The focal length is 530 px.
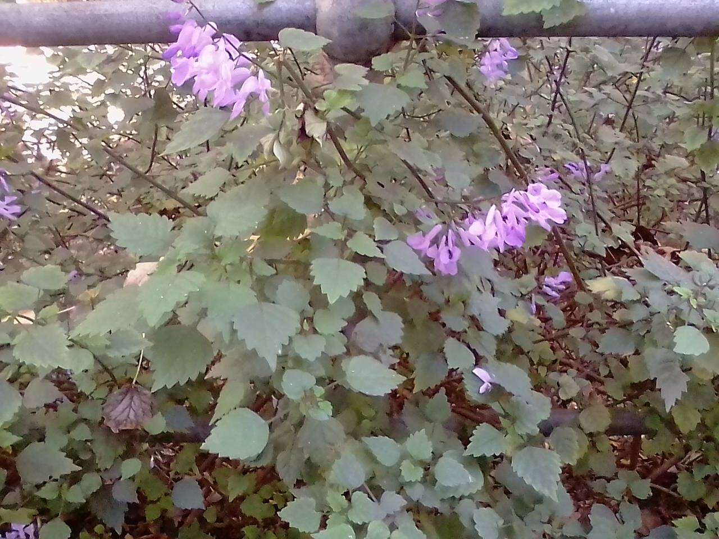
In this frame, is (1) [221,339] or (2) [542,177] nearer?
(1) [221,339]

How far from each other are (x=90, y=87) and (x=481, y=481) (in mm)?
1727

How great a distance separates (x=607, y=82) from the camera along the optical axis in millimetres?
1926

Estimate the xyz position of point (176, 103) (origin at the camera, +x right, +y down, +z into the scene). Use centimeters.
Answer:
(-57, -51, 162)

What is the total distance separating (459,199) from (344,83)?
495mm

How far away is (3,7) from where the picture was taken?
2.48ft

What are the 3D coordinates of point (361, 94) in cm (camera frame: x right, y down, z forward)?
(0, -26, 78)

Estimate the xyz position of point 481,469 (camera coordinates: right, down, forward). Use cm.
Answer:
(23, 37, 98)

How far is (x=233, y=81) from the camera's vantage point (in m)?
0.67

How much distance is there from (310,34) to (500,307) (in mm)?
748

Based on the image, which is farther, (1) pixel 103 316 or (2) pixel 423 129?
(2) pixel 423 129

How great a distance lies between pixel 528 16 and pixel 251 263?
0.54 meters

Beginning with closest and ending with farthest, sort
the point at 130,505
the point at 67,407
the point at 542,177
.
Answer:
1. the point at 67,407
2. the point at 542,177
3. the point at 130,505

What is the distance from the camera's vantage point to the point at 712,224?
1.94m

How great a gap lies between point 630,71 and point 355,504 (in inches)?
59.7

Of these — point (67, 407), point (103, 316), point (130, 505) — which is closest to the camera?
point (103, 316)

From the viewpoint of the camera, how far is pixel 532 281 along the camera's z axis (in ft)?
4.62

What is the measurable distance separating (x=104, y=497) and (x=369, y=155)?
0.90 metres

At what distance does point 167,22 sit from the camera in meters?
0.75

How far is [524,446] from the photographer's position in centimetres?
99

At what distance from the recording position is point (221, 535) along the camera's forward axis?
65.4 inches

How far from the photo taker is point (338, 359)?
88cm
